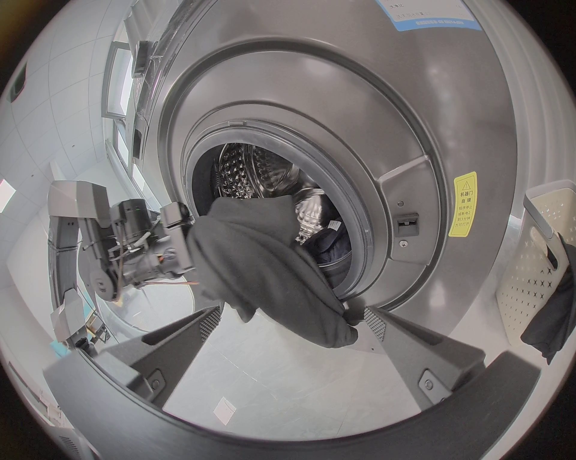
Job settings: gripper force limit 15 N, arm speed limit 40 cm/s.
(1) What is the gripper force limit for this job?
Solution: 15 N
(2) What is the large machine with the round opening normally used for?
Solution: Washing or drying clothes
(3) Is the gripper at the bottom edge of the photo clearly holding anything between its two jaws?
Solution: No, nothing clearly held
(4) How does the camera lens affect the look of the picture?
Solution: Strong fisheye distortion with dark corners
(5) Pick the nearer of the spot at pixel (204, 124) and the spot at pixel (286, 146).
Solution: the spot at pixel (286, 146)
